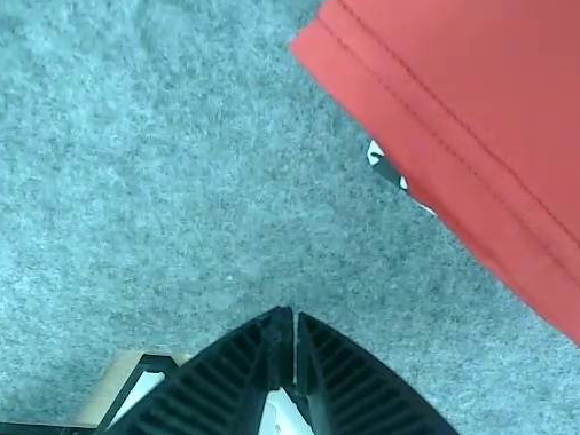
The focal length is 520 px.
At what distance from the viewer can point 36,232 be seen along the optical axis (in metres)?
0.226

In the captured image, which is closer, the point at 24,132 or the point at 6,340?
the point at 24,132

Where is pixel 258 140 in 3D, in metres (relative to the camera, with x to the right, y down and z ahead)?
(-0.012, -0.030, 0.201)

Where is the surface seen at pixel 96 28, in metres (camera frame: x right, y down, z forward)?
(-0.067, -0.066, 0.191)

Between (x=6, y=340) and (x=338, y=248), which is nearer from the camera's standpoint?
(x=338, y=248)

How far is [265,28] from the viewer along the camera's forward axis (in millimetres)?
185

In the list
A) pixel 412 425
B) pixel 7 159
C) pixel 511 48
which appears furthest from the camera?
pixel 7 159

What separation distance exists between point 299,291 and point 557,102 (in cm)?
12.6

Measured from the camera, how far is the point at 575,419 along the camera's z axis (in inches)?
9.44

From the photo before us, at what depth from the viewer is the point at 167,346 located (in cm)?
24.4

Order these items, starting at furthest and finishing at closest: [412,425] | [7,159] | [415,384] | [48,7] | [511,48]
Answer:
1. [415,384]
2. [7,159]
3. [48,7]
4. [511,48]
5. [412,425]

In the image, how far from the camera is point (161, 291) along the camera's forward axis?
0.232 m

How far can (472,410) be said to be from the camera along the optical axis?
24.3cm

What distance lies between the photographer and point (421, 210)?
205 mm

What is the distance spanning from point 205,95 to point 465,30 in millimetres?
95

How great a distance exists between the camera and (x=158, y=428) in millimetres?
90

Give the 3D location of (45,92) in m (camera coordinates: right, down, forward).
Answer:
(-0.090, -0.046, 0.202)

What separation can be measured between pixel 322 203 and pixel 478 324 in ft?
0.296

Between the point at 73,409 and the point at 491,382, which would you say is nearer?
the point at 491,382

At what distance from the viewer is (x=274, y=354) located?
0.385ft

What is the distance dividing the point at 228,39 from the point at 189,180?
0.184ft

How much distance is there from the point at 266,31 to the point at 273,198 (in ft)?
0.205

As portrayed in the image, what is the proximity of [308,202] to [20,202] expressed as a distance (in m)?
0.118
